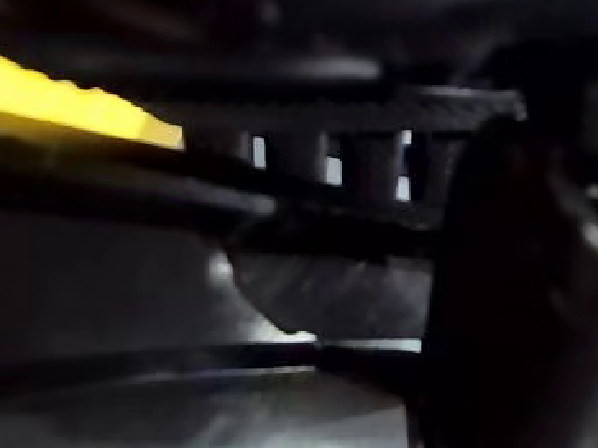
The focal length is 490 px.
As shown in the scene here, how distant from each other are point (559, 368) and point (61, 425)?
81 millimetres

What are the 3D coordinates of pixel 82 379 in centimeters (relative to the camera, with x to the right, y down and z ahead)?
(-3.8, 2.7, 8.9)

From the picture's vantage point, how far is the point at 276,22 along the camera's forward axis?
4.9 centimetres

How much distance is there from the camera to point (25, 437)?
88 millimetres

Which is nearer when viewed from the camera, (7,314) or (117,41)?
(117,41)

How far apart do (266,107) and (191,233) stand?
1.26 inches

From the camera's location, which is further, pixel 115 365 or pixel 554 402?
pixel 115 365

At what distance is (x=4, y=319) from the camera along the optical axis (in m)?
0.089

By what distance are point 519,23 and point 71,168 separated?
70mm

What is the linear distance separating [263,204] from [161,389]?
38 millimetres

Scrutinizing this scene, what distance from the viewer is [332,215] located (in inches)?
3.37

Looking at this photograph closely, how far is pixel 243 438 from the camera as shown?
0.091 metres

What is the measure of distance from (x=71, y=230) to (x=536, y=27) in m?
0.075

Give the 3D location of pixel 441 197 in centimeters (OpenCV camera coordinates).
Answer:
(2.6, -0.5, 8.6)

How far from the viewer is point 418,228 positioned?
8.5 centimetres

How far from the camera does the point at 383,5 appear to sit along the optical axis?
0.047m

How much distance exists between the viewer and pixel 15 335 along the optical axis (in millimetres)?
89

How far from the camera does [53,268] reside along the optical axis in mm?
87

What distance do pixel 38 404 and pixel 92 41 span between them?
0.065 m

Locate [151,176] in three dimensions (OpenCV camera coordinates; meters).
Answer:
(-0.025, -0.008, 0.084)

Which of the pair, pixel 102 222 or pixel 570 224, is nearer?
pixel 570 224
